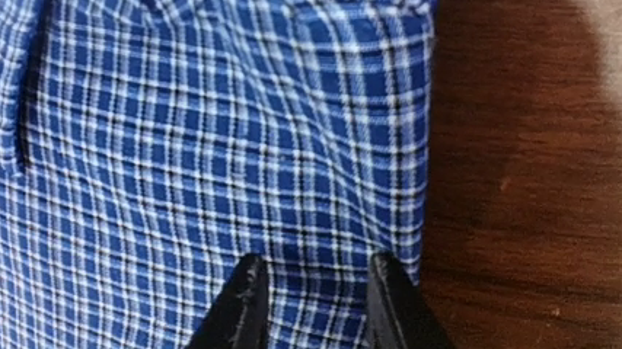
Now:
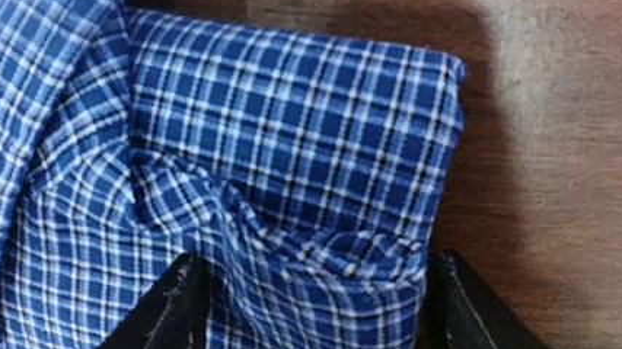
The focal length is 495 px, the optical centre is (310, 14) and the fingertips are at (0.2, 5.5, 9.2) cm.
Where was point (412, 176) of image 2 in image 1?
out of view
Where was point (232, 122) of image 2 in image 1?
out of view
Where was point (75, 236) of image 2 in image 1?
[91, 39]
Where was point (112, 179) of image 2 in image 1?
out of view
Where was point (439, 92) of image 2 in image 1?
out of view
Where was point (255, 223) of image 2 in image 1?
out of view
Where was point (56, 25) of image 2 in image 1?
out of view
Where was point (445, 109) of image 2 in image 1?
out of view
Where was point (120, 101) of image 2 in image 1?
out of view
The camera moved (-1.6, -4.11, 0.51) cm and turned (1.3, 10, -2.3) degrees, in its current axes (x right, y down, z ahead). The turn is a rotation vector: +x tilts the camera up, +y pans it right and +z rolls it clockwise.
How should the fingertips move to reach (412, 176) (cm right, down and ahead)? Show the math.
Match in image 1: out of view, so can't triangulate
Depth ≈ 8.0 cm
Right of the camera ≈ 1.7 cm
Down from the camera ≈ 2.8 cm
Offset = (right, down, depth) - fingertips = (1.7, 2.8, 8.0) - (0.2, 5.5, 9.2) = (1.5, -2.7, -1.2) cm
Is that point where the fingertips would close? no
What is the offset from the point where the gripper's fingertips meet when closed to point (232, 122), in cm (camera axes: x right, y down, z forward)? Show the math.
Match in image 1: out of view, so can't triangulate
Depth ≈ 8.8 cm
Right of the camera = (x - centre x) * depth / focal length = (232 - 310) * 8.8 / 495 = -1.4 cm
Down from the camera = (y - centre y) * depth / focal length = (122 - 14) * 8.8 / 495 = 1.9 cm
Offset = (right, down, depth) - fingertips = (-1.4, 1.9, 8.8) - (0.2, 5.5, 9.2) = (-1.6, -3.6, -0.4) cm
Is that point where the fingertips would close? no
